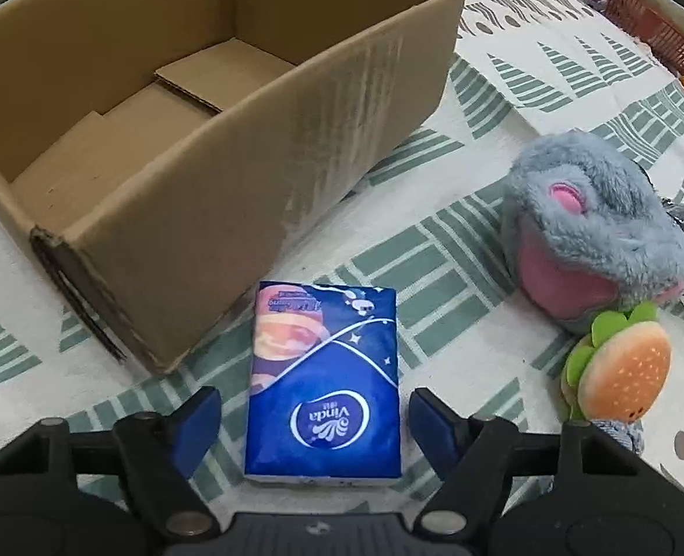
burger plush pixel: (617,370)
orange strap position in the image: not found
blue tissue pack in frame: yes
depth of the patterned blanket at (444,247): 196 mm
